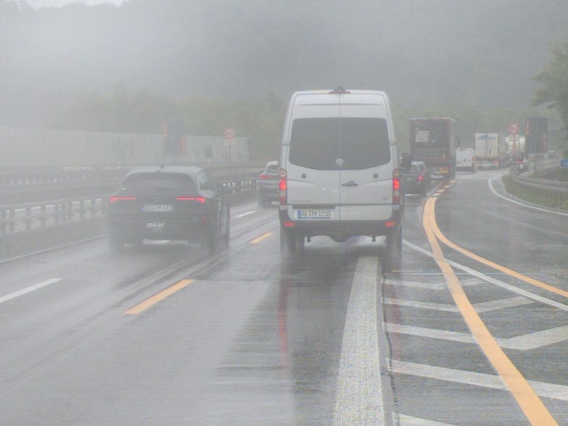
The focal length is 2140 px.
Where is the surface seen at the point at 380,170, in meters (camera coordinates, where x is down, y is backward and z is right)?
(-0.65, -33.25, 1.50)

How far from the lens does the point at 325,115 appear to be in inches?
1314

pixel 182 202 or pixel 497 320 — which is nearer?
pixel 497 320

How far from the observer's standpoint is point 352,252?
33.5 meters

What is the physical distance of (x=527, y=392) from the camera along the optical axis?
46.5 feet

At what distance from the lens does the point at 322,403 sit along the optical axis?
3339cm

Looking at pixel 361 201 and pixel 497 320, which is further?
pixel 361 201

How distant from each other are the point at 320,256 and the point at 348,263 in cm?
46

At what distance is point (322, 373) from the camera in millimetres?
33295

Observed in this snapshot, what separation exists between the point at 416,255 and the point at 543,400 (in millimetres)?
19372

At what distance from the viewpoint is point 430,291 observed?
33.2 m

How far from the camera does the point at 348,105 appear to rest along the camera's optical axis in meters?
33.3

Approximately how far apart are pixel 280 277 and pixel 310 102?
2.75 meters

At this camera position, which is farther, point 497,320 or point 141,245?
point 141,245

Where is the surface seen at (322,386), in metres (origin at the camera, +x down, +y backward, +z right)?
(2.69, -33.25, 0.60)

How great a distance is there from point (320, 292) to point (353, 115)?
9.09ft

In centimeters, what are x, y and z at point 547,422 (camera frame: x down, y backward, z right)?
(123, -1263, 155)

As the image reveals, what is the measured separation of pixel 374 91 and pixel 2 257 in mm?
6699

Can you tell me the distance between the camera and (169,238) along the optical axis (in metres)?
34.8

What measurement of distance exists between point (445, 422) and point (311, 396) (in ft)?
69.0

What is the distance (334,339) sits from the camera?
109 ft
